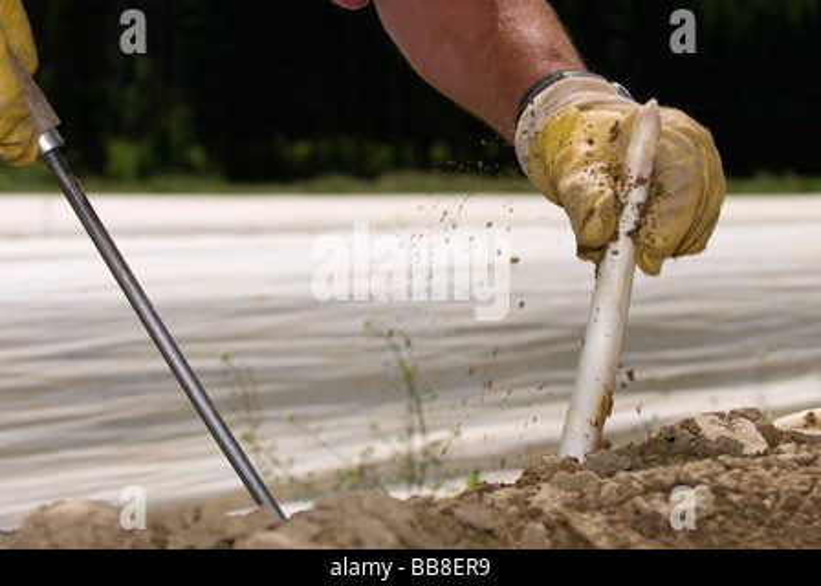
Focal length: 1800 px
Guess how far pixel (382, 365) is from the lens. Reply in plain English.
It's 1.42 meters away.
How far away from the viewer does the yellow work glove at (594, 169) sit? Reply in plain English.
About 1.01 meters.
Depth of the white asparagus spear from the viewer? Reply in plain English.
The depth is 0.99 meters.
